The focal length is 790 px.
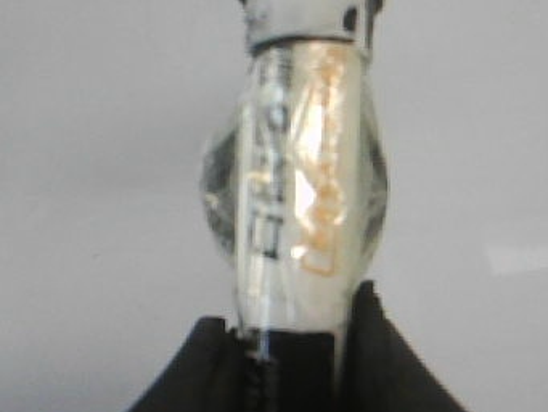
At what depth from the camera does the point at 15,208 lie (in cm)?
28.2

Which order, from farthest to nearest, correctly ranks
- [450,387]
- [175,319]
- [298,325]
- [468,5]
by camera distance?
1. [450,387]
2. [175,319]
3. [468,5]
4. [298,325]

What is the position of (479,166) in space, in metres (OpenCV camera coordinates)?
(0.073, -0.014, 0.278)

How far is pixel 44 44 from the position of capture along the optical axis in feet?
0.830

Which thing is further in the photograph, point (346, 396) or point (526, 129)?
point (526, 129)

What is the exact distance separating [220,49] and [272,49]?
14.9 cm

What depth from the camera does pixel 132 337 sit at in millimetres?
312

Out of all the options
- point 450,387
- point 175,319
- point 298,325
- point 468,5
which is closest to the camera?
point 298,325

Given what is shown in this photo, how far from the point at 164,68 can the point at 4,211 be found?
80 mm

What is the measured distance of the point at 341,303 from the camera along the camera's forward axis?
109mm

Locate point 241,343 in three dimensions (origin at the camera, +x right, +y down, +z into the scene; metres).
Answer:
(-0.004, 0.019, 0.111)

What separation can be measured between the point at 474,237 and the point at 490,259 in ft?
0.041

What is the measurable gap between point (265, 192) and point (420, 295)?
0.208m

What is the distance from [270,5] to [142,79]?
0.157 m

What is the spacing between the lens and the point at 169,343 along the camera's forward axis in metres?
0.314

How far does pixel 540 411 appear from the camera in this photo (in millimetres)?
337

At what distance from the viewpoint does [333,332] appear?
0.355 ft

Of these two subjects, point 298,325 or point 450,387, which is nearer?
point 298,325

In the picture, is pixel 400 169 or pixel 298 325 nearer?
pixel 298 325

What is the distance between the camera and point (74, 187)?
10.97 inches

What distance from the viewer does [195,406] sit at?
0.092 m

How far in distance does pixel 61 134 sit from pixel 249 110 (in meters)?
0.171

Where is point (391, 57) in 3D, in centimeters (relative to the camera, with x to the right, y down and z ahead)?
(3.9, -4.9, 25.7)
